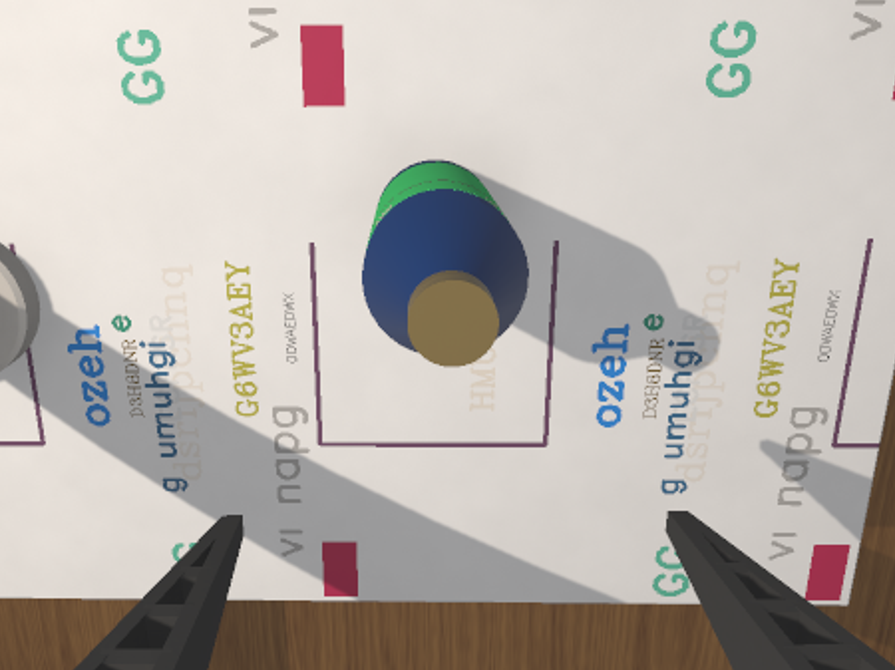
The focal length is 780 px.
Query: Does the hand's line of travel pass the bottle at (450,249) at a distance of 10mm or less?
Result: no
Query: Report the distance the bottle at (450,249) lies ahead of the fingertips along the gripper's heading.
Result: about 14.4cm
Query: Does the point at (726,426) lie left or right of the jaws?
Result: right
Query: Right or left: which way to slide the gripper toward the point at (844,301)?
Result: right
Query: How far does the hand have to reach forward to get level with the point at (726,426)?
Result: about 30.7cm
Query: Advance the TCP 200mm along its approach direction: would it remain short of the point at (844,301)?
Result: yes
